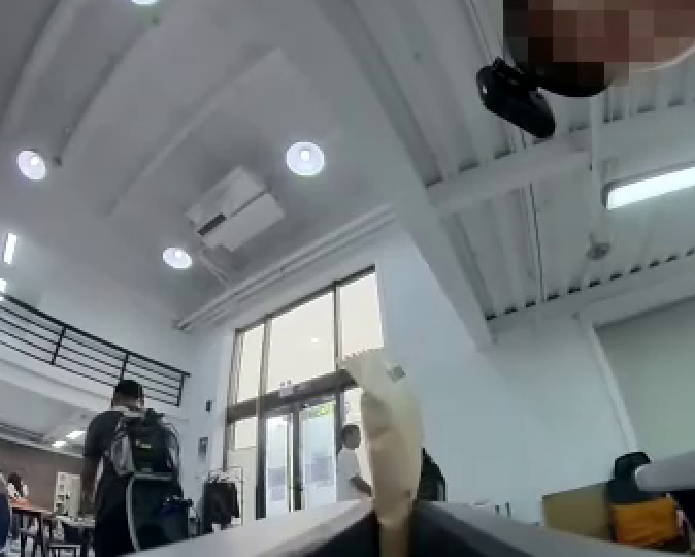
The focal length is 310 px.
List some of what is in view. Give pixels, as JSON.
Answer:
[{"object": "toothbrush", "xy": [390, 450]}]

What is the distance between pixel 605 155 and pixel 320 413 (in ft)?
14.230

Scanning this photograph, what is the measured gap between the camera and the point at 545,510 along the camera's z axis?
1820 mm

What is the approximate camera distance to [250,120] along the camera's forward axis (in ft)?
14.360

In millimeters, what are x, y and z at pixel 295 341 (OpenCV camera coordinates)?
(-911, 1070, 5358)

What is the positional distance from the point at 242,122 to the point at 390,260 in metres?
2.931

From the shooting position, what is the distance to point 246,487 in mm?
4154

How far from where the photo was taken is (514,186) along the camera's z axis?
171.3 cm

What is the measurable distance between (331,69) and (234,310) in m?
5.475

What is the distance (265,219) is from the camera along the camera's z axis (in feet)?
17.062

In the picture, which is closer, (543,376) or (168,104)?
(543,376)

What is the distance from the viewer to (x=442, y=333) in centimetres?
353.0

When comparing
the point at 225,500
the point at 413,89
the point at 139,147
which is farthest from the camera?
the point at 139,147

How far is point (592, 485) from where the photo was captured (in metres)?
1.729

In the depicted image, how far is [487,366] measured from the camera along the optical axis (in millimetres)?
3002

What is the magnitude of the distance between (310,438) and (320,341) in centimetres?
156.4

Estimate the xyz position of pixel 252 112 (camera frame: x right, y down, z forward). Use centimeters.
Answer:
(-133.7, -234.1, 430.4)

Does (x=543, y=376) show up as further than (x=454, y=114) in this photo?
Yes
